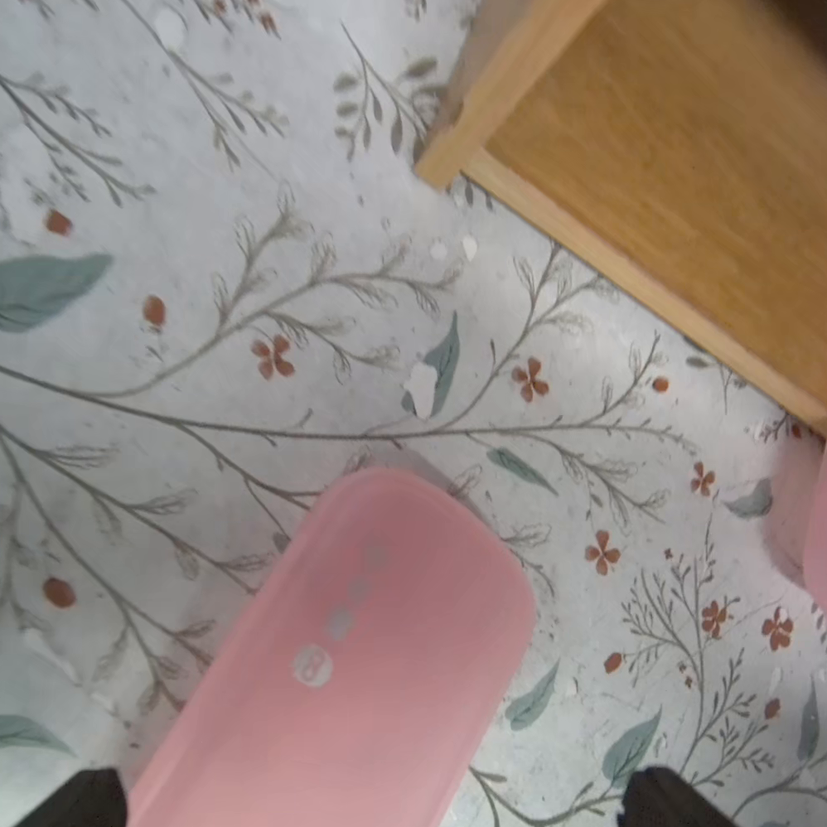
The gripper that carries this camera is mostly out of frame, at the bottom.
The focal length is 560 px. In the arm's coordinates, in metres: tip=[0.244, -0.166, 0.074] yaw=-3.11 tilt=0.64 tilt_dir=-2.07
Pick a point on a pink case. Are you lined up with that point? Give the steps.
Pink case: pixel (297, 786)
Going straight down, the gripper lands at: (312, 699)
Error right in the picture ≈ -0.004 m
Error up in the picture ≈ -0.022 m
Picture right, in the arm's axes = (cos(yaw), sin(yaw)) = (cos(-3.11), sin(-3.11)) = (-1.000, -0.032)
Picture up, in the arm's axes = (-sin(yaw), cos(yaw)) = (0.032, -1.000)
Move = error right × picture right + error up × picture up = -0.004 × (-1.000, -0.032) + (-0.022) × (0.032, -1.000) = (0.003, 0.022) m
Goal = tip + move = (0.244, -0.166) + (0.003, 0.022) = (0.247, -0.144) m
Length of the move = √(0.003² + 0.022²) = 0.022 m
Lined up (within 0.02 m)? 0.022 ≥ 0.02, so no
